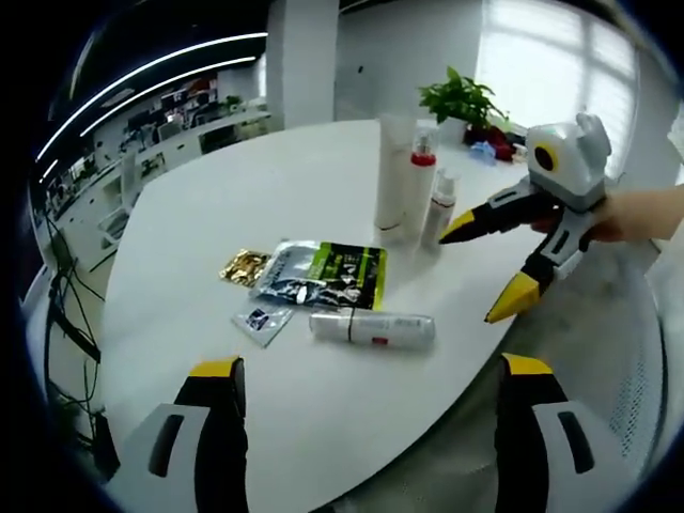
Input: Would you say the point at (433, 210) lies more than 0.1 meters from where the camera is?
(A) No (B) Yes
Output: (B) Yes
